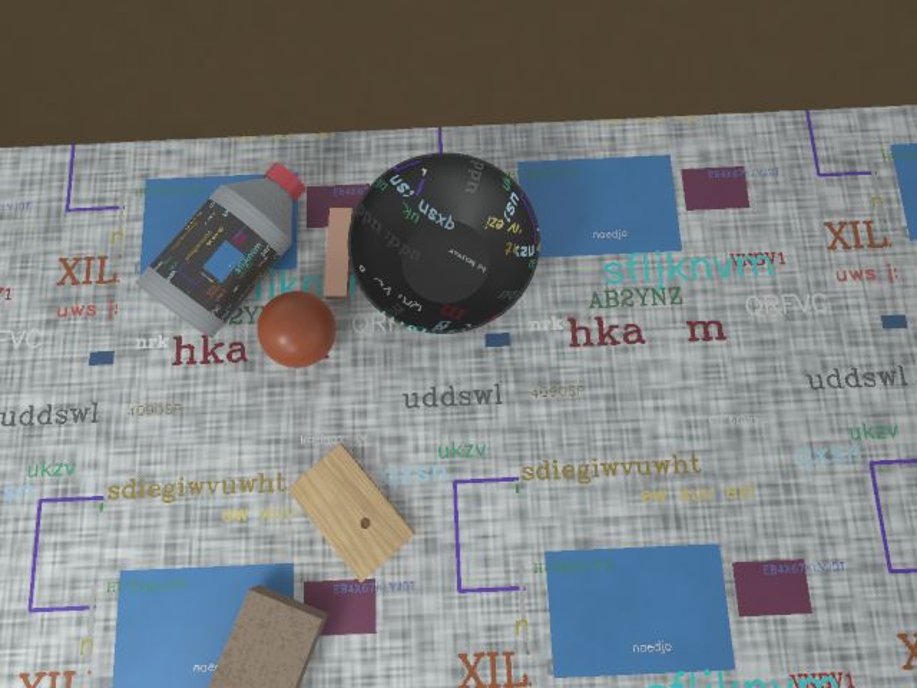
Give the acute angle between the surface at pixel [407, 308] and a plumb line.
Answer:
Approx. 42 degrees
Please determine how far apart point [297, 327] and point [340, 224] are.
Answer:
Approx. 10.7 centimeters
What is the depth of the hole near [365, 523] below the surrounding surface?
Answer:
Approx. 0.5 centimeters
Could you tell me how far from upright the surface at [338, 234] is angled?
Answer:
Approx. 90 degrees
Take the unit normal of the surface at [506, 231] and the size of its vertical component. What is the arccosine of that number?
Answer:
Approx. 46 degrees
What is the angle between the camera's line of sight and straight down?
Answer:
Approx. 12 degrees
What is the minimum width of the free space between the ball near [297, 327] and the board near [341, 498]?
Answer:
Approx. 6.1 centimeters
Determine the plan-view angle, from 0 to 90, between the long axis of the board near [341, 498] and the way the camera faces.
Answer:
Approx. 38 degrees
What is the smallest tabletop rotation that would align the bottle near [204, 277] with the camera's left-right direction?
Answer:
Approx. 53 degrees
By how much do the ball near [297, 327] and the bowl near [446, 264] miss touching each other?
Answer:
Approx. 2.9 centimeters
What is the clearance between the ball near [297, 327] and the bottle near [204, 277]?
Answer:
Approx. 1.9 centimeters
